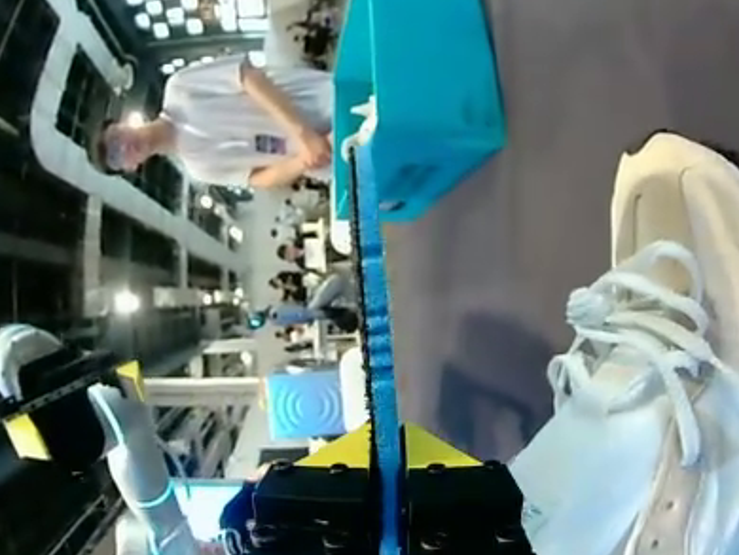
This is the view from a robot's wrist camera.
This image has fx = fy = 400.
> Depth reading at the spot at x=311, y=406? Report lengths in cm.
323.2 cm
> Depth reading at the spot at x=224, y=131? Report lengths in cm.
113.1 cm
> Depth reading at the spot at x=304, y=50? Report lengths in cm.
565.2 cm
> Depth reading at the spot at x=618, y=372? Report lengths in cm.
12.8 cm
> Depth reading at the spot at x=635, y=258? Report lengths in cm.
13.4 cm
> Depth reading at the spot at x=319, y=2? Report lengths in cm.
523.5 cm
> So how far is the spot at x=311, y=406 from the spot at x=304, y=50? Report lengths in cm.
537.0 cm
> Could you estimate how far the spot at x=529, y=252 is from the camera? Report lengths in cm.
35.3 cm
